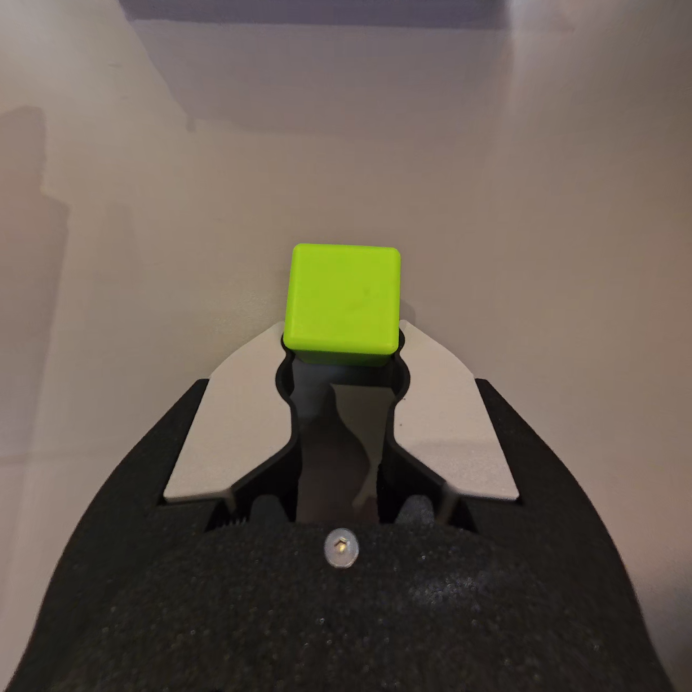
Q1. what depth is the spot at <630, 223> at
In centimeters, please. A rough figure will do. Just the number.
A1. 15

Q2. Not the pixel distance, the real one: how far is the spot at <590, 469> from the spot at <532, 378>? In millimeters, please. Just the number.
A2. 46

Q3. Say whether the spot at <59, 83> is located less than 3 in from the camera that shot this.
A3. no

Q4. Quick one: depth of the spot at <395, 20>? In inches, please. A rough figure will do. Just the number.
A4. 7

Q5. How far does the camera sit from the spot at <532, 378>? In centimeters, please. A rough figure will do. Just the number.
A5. 14

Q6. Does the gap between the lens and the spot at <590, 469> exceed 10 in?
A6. no

